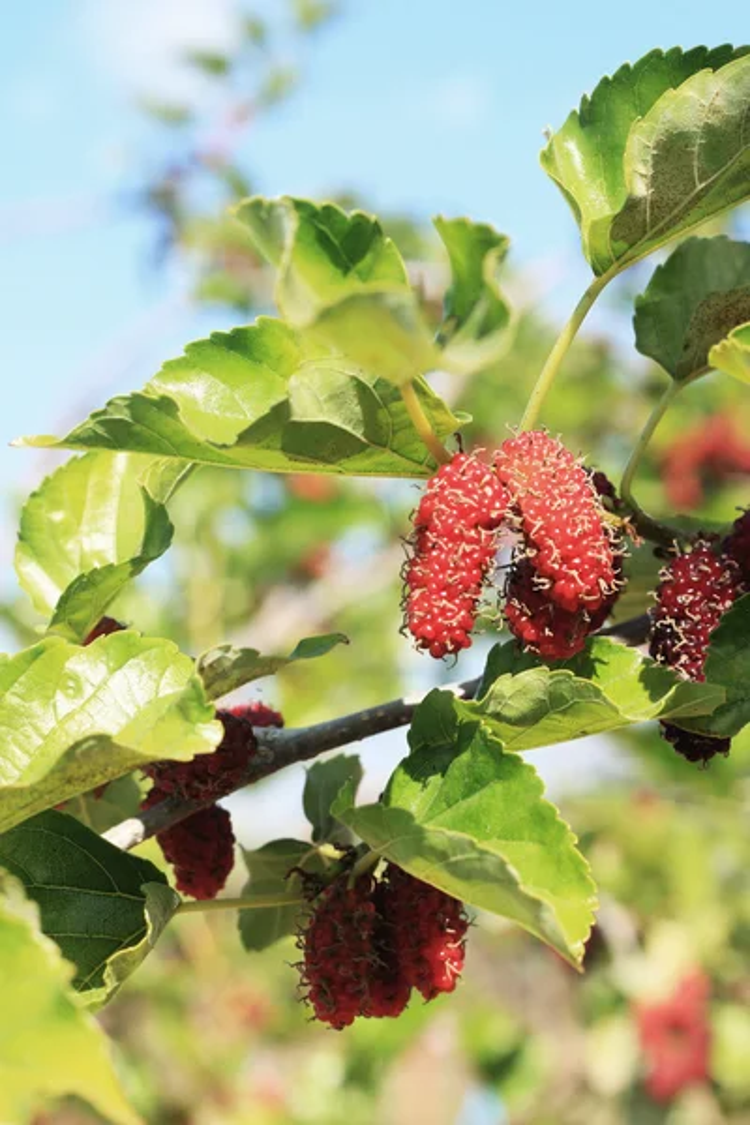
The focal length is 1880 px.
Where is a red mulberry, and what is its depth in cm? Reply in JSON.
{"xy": [452, 554], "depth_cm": 23.9}
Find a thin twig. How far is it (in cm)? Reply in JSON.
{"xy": [315, 745], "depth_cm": 26.8}
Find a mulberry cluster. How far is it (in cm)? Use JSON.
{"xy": [542, 552], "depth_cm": 23.7}
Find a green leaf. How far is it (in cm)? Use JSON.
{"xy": [269, 411], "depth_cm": 22.8}
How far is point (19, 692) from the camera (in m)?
0.237
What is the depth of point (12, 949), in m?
0.182
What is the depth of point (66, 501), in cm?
30.0
